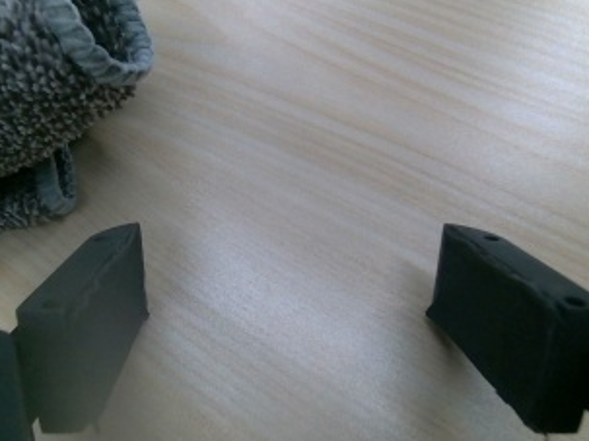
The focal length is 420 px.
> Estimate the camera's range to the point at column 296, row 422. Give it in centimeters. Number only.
9.2
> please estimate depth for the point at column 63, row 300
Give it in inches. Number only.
2.3
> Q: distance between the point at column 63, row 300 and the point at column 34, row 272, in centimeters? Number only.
5.6
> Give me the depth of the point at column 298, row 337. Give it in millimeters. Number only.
102
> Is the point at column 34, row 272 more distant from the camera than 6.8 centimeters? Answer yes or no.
Yes.
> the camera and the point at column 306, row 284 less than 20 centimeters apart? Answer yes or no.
Yes.
